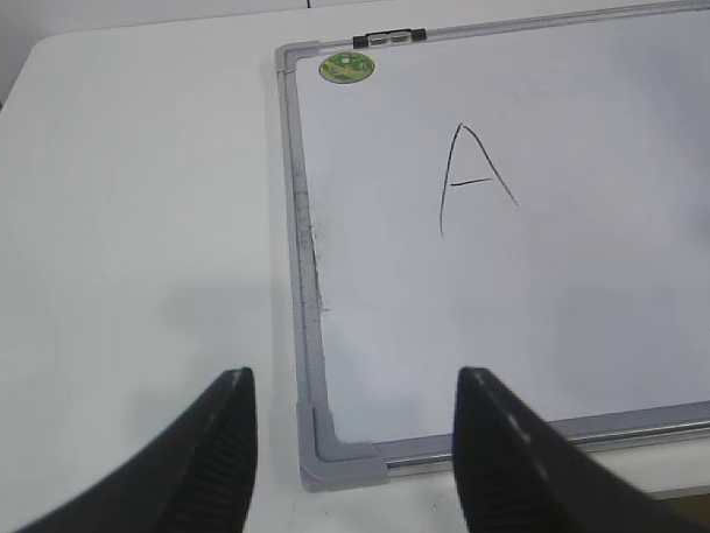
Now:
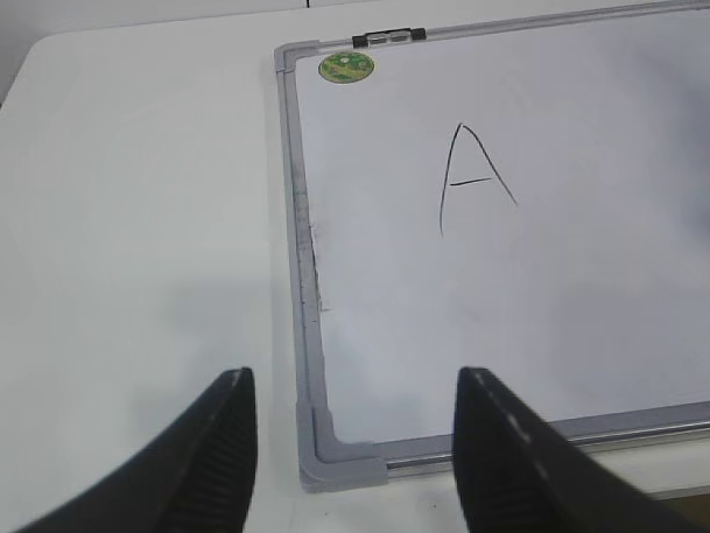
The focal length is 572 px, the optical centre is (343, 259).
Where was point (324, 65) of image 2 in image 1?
[325, 66]
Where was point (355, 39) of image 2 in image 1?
[355, 39]
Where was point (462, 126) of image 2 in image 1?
[462, 127]
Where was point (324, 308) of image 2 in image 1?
[325, 308]
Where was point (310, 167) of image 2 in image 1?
[311, 167]
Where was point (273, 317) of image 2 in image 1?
[273, 317]
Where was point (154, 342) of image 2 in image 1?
[155, 342]
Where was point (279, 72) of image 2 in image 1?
[279, 73]
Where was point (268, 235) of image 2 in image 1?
[269, 235]
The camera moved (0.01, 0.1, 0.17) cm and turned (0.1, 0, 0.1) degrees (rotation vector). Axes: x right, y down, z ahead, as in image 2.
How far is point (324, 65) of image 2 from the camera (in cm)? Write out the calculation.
Match in image 1: (325, 66)
Lens distortion: small
Corrected for the turn = (325, 66) rotated by (-0.1, 0, -0.1) degrees = (325, 67)
Parallax in y = 67 - 65 = 2 px, too small to triangulate
Depth by eye ≈ 57.6 cm
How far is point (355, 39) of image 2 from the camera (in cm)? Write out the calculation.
Match in image 1: (355, 39)
Lens distortion: small
Corrected for the turn = (355, 39) rotated by (-0.1, 0, -0.1) degrees = (355, 40)
Parallax in y = 40 - 39 = 1 px, too small to triangulate
Depth by eye ≈ 60.1 cm
